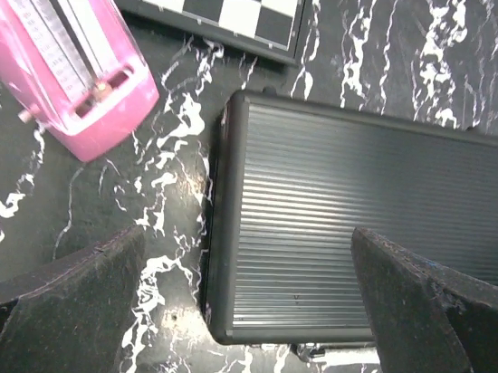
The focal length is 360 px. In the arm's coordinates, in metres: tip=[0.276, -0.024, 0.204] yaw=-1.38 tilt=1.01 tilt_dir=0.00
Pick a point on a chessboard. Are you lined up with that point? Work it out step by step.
Chessboard: at (252, 13)
Where the gripper would land if it went straight down: (189, 232)
Offset right in the picture ~ 0.050 m
Offset up in the picture ~ 0.211 m
Picture right, in the arm's axes = (cos(yaw), sin(yaw)) = (cos(-1.38), sin(-1.38)) = (0.190, -0.982)
Picture up, in the arm's axes = (-sin(yaw), cos(yaw)) = (0.982, 0.190)
Move = offset right * picture right + offset up * picture up = 0.050 * (0.190, -0.982) + 0.211 * (0.982, 0.190) = (0.217, -0.009) m
Target = tip + move = (0.276, -0.024) + (0.217, -0.009) = (0.493, -0.033) m
Distance to move = sqrt(0.217**2 + (-0.009)**2) = 0.217 m
Lined up (within 0.02 m)? 0.217 >= 0.02, so no
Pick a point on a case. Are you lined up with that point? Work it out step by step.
Case: at (306, 172)
Where the gripper would land if it went straight down: (189, 232)
Offset right in the picture ~ 0.086 m
Offset up in the picture ~ 0.052 m
Picture right, in the arm's axes = (cos(yaw), sin(yaw)) = (cos(-1.38), sin(-1.38)) = (0.190, -0.982)
Picture up, in the arm's axes = (-sin(yaw), cos(yaw)) = (0.982, 0.190)
Move = offset right * picture right + offset up * picture up = 0.086 * (0.190, -0.982) + 0.052 * (0.982, 0.190) = (0.067, -0.075) m
Target = tip + move = (0.276, -0.024) + (0.067, -0.075) = (0.343, -0.099) m
Distance to move = sqrt(0.067**2 + (-0.075)**2) = 0.101 m
Lined up (within 0.02 m)? 0.101 >= 0.02, so no
